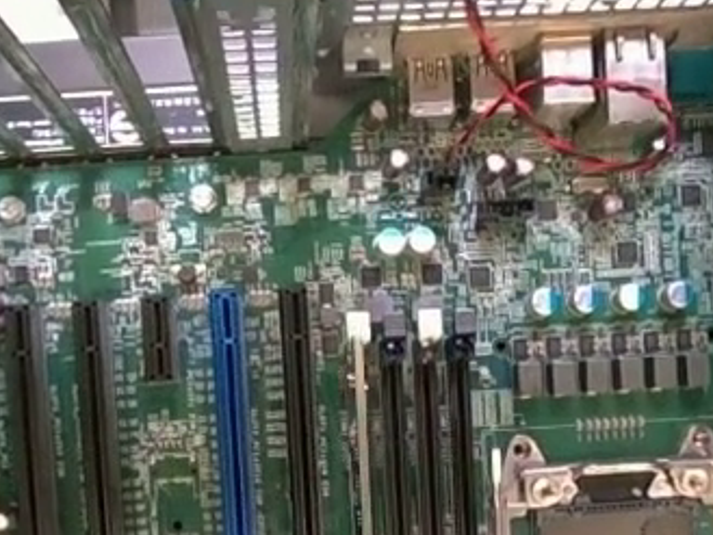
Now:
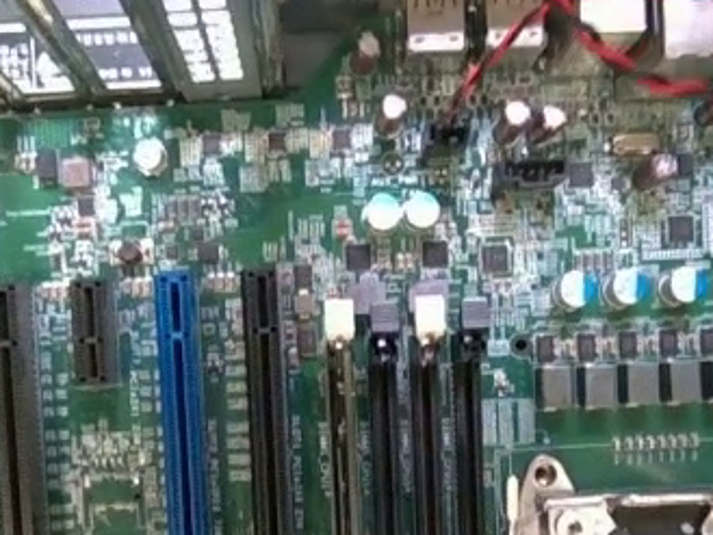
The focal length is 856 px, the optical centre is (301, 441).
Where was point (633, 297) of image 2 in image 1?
[590, 307]
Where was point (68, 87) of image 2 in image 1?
[136, 142]
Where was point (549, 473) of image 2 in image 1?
[525, 448]
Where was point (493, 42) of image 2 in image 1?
[476, 108]
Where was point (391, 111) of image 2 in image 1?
[396, 162]
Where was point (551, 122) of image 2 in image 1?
[522, 169]
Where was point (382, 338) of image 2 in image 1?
[391, 342]
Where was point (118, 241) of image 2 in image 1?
[177, 265]
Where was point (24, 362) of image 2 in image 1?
[103, 364]
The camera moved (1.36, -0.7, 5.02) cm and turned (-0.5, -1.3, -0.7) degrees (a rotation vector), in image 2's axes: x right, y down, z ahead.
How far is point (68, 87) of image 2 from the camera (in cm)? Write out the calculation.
In image 1: (136, 142)
Lens distortion: small
Without the rotation = (136, 142) rotated by (0.5, 1.3, 0.7) degrees = (159, 133)
Disparity in x = 159 − 68 = 91 px
Pixels from centre = 159 − 301 = -142 px
Depth = (focal length × move right − pixels from centre × move ahead) ÷ disparity = (856 × 1.36 − (-142) × 5.02) ÷ 91 = (1164.16 − (-712.84)) ÷ 91 = 1877 ÷ 91 = 20.6 cm
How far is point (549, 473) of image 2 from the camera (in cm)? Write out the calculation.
In image 1: (525, 448)
Lens distortion: small
Without the rotation = (525, 448) rotated by (0.5, 1.3, 0.7) degrees = (546, 443)
Disparity in y = 443 − 473 = -30 px
Pixels from centre = 443 − 441 = 2 px
Depth = (focal length × move down − pixels from centre × move ahead) ÷ disparity = (856 × (-0.7) − 2 × 5.02) ÷ (-30) = (-599.2 − 10.04) ÷ (-30) = -609.24 ÷ (-30) = 20.3 cm
